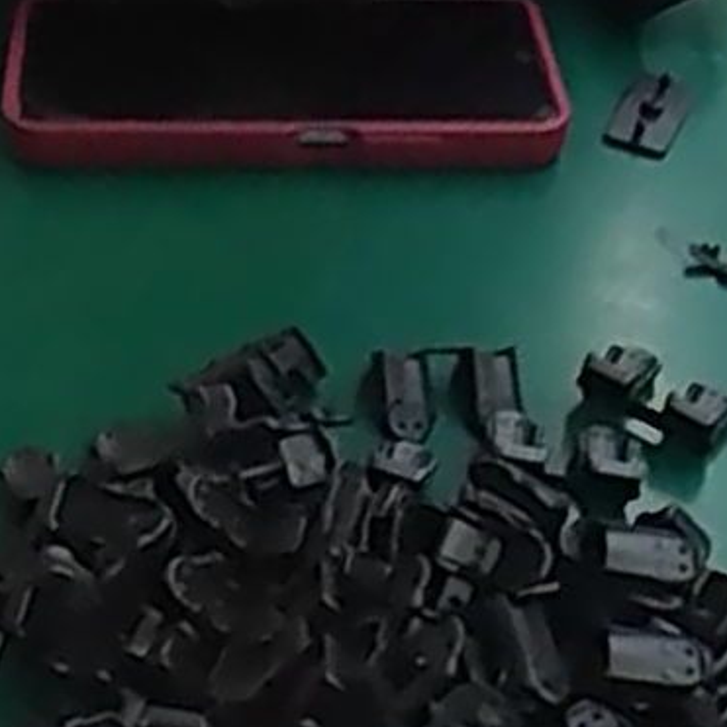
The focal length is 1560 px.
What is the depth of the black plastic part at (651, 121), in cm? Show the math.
Edges: (669, 73), (629, 153)
Actual size ≈ 2.8 cm
Size in the image = √((669 − 629)² + (153 − 73)²) = 89 px
Depth = focal length × actual size ÷ size in the image = 1560 × 2.8 ÷ 89 = 49.1 cm
